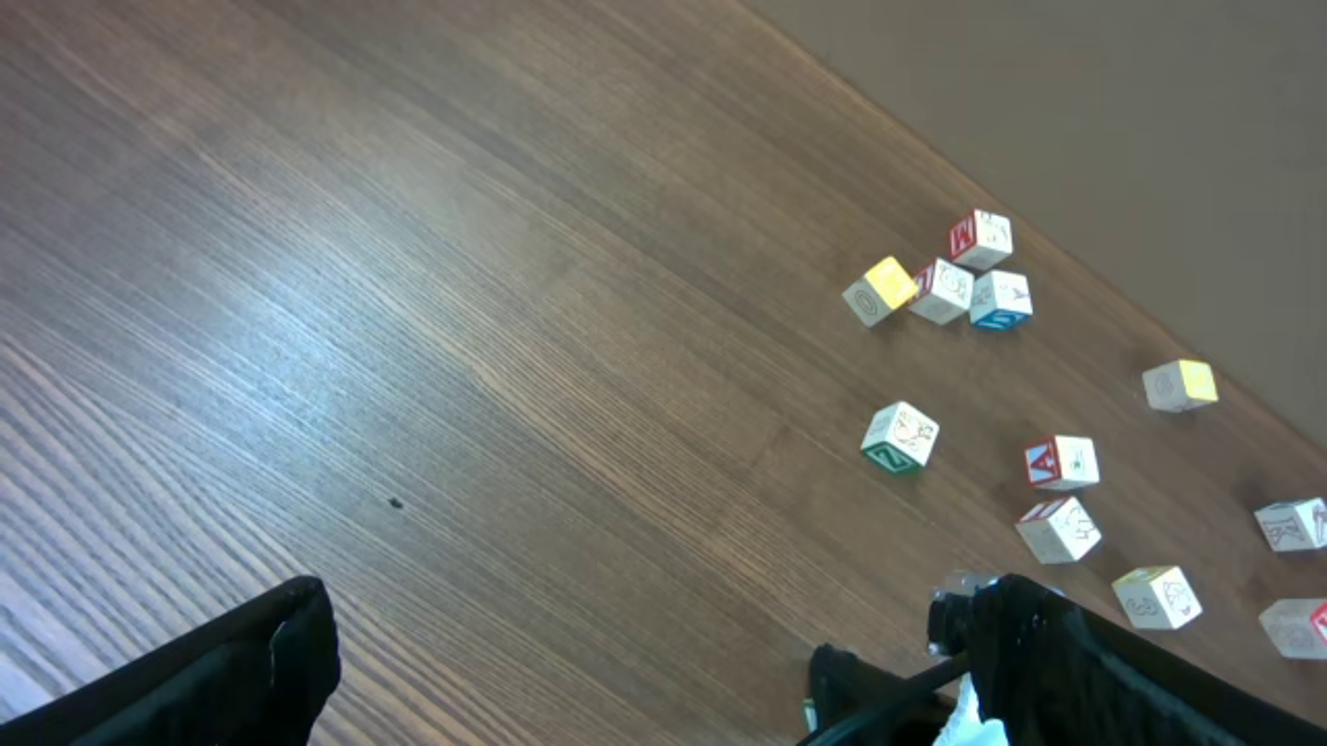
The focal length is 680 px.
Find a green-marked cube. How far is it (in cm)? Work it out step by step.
Position in the image: (905, 432)
Edges: (870, 423), (930, 453)
Span in the image = sqrt((930 - 870)^2 + (453 - 423)^2) = 67 px
Actual span: about 3.9 cm
Depth = focal length * actual span / span in the image = 680 * 3.9 / 67 = 39.6 cm
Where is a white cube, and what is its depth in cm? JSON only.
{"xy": [1153, 591], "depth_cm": 41.8}
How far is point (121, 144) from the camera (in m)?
0.363
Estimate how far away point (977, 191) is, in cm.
53.7
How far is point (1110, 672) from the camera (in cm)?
7.0
